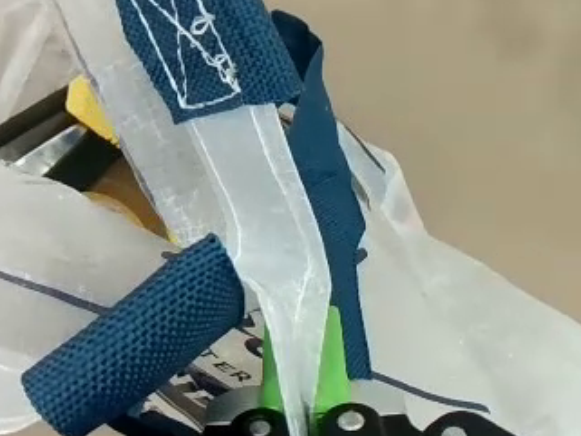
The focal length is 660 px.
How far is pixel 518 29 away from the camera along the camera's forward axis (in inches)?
18.35

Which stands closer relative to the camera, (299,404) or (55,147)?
(299,404)

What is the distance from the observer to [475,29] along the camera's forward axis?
0.451 m

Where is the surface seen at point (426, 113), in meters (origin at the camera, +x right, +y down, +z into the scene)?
(0.092, -0.071, 0.435)

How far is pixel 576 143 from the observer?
1.590ft

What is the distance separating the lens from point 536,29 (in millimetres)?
473

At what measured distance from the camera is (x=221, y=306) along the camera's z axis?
0.120 meters

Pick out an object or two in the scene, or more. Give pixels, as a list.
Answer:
- tan flat packet (133,199)

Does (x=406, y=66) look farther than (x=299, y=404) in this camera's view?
Yes

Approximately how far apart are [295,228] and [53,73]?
26.4 centimetres

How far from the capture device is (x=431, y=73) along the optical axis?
1.434ft

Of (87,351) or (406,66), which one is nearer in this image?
(87,351)

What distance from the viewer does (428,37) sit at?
437mm

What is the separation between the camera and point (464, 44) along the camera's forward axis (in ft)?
1.470

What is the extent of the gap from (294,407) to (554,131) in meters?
0.425

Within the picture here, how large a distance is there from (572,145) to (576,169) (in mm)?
19

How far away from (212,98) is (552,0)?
460mm

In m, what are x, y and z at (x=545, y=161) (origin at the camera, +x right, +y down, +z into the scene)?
(0.194, -0.041, 0.473)
